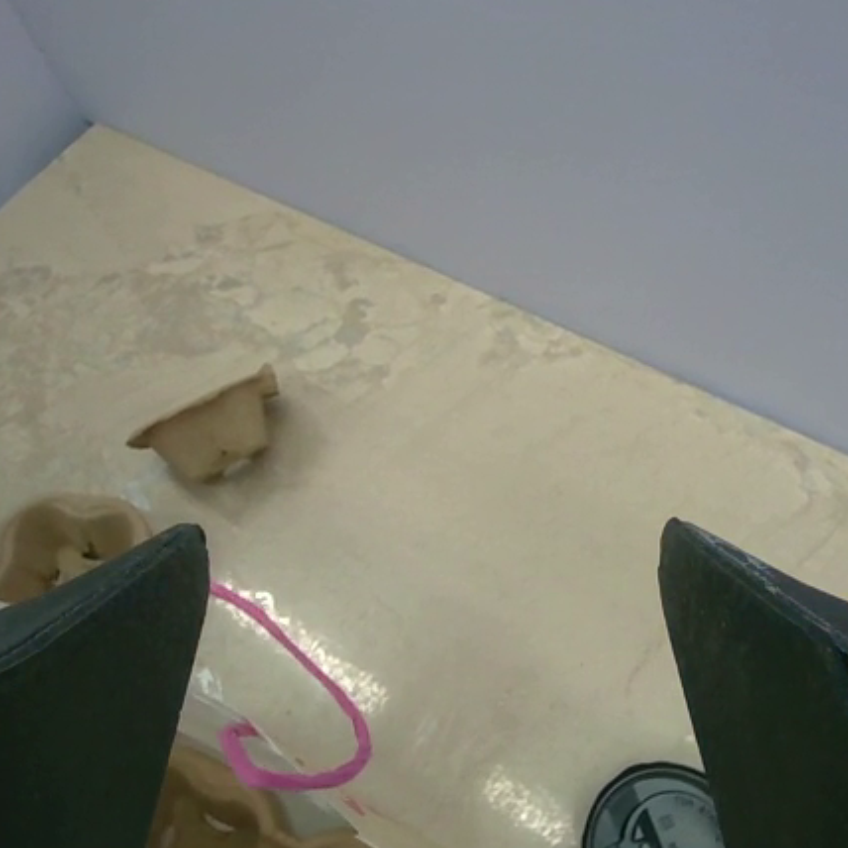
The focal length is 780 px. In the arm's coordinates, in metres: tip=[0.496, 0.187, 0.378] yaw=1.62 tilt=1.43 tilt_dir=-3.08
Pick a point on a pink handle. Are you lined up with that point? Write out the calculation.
Pink handle: at (345, 775)
Spot straight below the gripper: (511, 797)
Gap right in the image ≈ -0.098 m
Gap up in the image ≈ 0.014 m
Image right, in the arm's axes = (cos(yaw), sin(yaw)) = (cos(1.62), sin(1.62)) = (-0.049, 0.999)
Image up, in the arm's axes = (-sin(yaw), cos(yaw)) = (-0.999, -0.049)
Move = gap right × image right + gap up × image up = -0.098 × (-0.049, 0.999) + 0.014 × (-0.999, -0.049) = (-0.009, -0.099) m
New position = tip + move = (0.496, 0.187) + (-0.009, -0.099) = (0.487, 0.088) m
Distance to move = √((-0.009)² + (-0.099)²) = 0.099 m
Lined up (within 0.02 m)? 0.099 ≥ 0.02, so no
